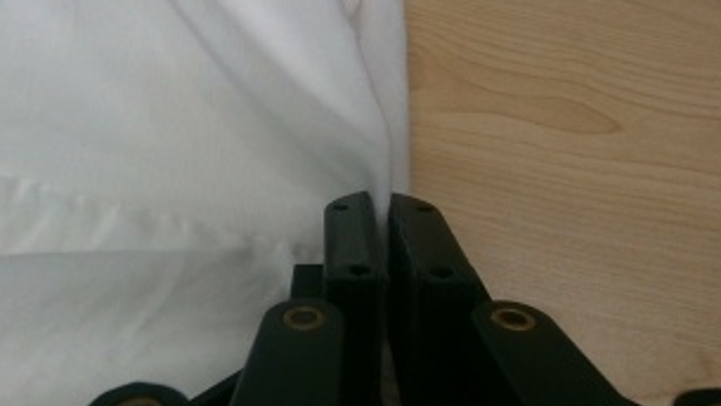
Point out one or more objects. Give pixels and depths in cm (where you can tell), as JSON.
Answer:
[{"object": "bare table", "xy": [632, 112], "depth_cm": 14.5}, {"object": "white cloth", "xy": [65, 112]}]

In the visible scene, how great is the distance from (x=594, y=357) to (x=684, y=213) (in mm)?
47

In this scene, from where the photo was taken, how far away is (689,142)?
142 mm

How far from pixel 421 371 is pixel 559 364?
0.83 inches

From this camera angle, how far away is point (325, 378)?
60 mm

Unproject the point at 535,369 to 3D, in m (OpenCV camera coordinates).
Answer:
(0.021, 0.020, 0.062)

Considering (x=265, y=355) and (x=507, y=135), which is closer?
(x=265, y=355)

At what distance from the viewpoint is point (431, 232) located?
8.9cm

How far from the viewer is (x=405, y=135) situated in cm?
12.6

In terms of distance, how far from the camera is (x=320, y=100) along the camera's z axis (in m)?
0.13

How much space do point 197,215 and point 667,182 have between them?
0.12m

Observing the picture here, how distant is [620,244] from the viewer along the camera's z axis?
0.13m

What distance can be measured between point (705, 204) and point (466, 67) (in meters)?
0.07

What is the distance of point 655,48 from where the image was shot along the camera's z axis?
15.7cm

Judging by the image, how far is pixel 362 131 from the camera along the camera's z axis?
12.3 centimetres

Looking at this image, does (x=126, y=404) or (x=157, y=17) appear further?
(x=157, y=17)

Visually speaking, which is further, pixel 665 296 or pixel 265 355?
pixel 665 296

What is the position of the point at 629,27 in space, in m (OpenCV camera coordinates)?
(0.080, -0.053, 0.160)
